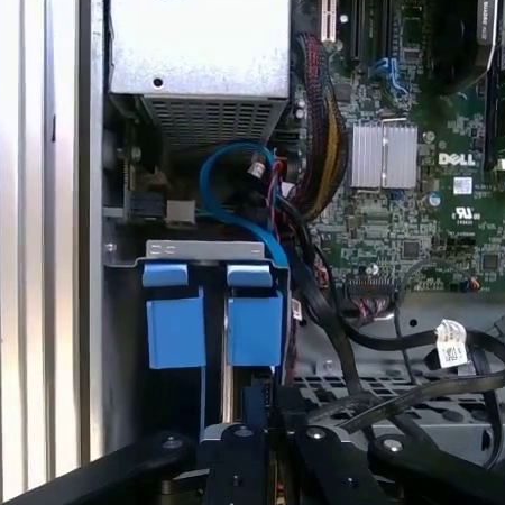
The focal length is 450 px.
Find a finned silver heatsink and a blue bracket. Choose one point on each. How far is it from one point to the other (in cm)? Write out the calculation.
Finned silver heatsink: pixel (384, 147), depth ~ 29.5 cm
Blue bracket: pixel (254, 340), depth ~ 16.8 cm
Gap across the image ~ 14.2 cm
Depth gap = 29.5 - 16.8 = 12.7 cm
Distance = sqrt(gap across the image**2 + depth gap**2) = sqrt(14.2**2 + 12.7**2) = 19.1 cm
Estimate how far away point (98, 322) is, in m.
0.15
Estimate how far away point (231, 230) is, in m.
0.22
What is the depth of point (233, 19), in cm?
15.2
